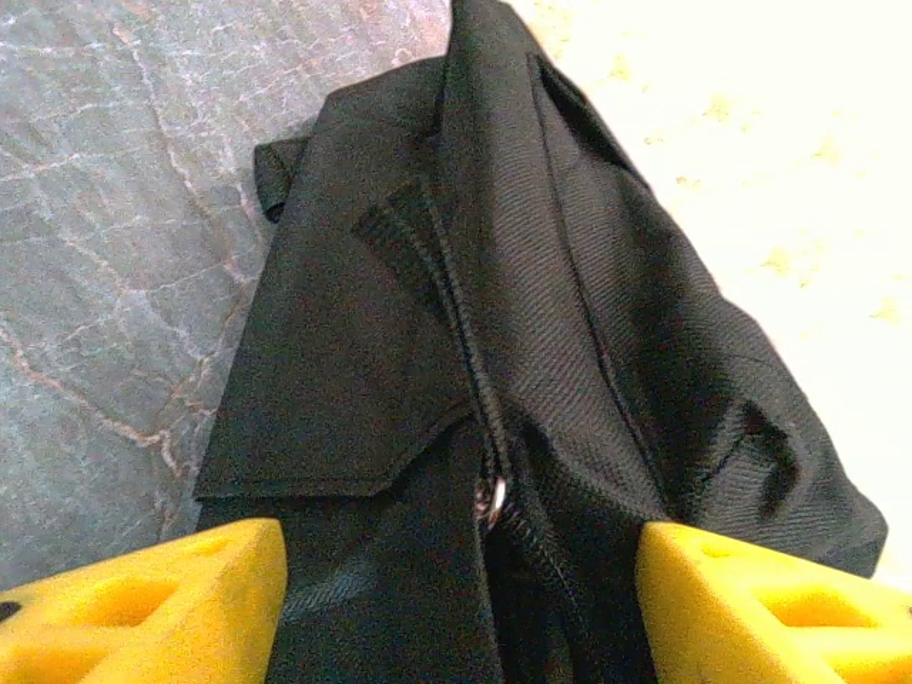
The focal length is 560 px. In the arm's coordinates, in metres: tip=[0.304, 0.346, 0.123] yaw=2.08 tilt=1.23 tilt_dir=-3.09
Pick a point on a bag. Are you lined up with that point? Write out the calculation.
Bag: at (495, 371)
Where the gripper would land if lowered straight down: (464, 546)
Offset right in the image: about -0.005 m (measured parallel to the ground, though from here the point appears right of the landing spot)
Offset up in the image: about 0.028 m
Image right, in the arm's axes = (cos(yaw), sin(yaw)) = (cos(2.08), sin(2.08)) = (-0.487, 0.873)
Image up, in the arm's axes = (-sin(yaw), cos(yaw)) = (-0.873, -0.487)
Move = offset right * image right + offset up * image up = -0.005 * (-0.487, 0.873) + 0.028 * (-0.873, -0.487) = (-0.022, -0.018) m
Goal = tip + move = (0.304, 0.346) + (-0.022, -0.018) = (0.282, 0.328) m
Length of the move = sqrt((-0.022)^2 + (-0.018)^2) = 0.028 m
Lined up (within 0.02 m)? 0.028 >= 0.02, so no
